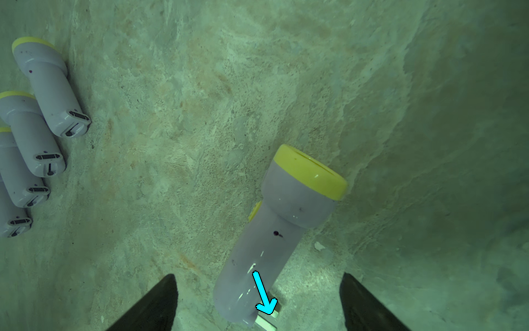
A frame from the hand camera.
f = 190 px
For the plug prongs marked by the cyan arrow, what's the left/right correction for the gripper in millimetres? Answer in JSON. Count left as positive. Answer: {"left_mm": -11}
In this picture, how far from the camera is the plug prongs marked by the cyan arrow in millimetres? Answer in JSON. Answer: {"estimate_mm": 153}
